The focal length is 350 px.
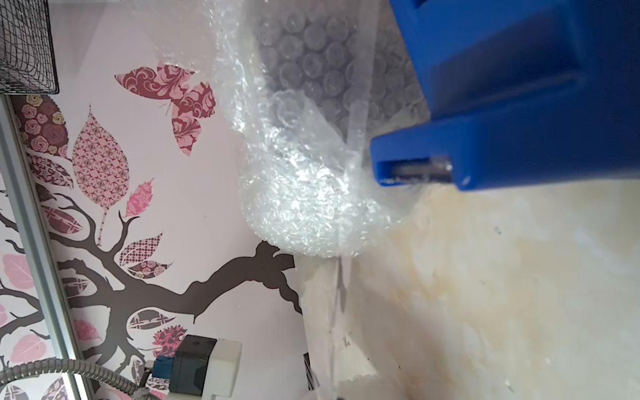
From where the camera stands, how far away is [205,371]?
0.812 feet

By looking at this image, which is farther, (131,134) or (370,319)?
(131,134)

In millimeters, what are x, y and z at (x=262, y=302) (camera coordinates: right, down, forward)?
(-127, 212, 751)

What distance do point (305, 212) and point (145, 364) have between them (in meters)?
0.71

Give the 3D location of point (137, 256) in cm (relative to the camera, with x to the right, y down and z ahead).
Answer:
(-35.6, 10.6, 68.1)

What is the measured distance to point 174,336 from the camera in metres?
0.70

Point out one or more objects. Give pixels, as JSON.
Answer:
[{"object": "blue tape dispenser", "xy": [570, 60]}]

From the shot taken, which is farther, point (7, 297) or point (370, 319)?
point (7, 297)

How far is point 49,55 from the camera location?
2.002ft

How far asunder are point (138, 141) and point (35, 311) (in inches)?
13.55

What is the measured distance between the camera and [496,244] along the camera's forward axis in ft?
0.49

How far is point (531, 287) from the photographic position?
0.440ft

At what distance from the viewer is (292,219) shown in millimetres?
158

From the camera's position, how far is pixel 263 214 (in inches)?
6.65

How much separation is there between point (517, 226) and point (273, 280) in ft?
2.18

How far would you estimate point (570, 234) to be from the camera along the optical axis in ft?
0.38

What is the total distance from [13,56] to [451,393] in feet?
2.52

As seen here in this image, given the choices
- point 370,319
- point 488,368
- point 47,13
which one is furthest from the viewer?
point 47,13
